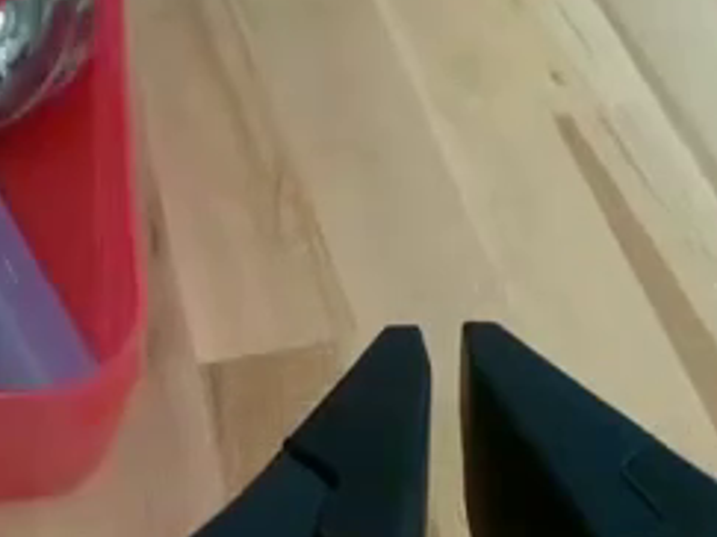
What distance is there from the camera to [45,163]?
0.28 metres

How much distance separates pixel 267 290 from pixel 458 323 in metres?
0.06

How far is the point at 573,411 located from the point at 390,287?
0.20 metres

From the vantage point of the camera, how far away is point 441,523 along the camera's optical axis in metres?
0.24

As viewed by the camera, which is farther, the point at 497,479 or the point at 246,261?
the point at 246,261

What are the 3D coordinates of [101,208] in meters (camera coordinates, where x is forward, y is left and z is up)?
(0.270, 0.073, 0.017)

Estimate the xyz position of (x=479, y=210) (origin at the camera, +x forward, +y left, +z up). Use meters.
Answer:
(0.297, -0.037, 0.018)

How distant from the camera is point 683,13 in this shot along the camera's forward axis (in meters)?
0.37

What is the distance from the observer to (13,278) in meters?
0.24

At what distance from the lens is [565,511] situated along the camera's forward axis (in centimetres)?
6.8

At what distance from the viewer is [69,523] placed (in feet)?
0.74

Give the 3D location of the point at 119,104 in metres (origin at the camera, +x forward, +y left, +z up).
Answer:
(0.255, 0.064, 0.044)

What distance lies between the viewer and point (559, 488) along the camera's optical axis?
69 millimetres

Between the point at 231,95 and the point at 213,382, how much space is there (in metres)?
0.10

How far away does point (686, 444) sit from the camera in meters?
0.26

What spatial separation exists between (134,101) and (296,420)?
118 mm

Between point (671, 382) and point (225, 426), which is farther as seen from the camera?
point (671, 382)

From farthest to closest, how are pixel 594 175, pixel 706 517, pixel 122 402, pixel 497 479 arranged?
pixel 594 175 > pixel 122 402 > pixel 497 479 > pixel 706 517

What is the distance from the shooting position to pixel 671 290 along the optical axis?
11.51 inches

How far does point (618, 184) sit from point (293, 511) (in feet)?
0.88

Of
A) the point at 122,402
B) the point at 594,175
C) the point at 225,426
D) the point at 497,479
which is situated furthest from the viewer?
the point at 594,175

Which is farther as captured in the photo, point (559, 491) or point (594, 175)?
point (594, 175)

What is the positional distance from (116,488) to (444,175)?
5.42 inches
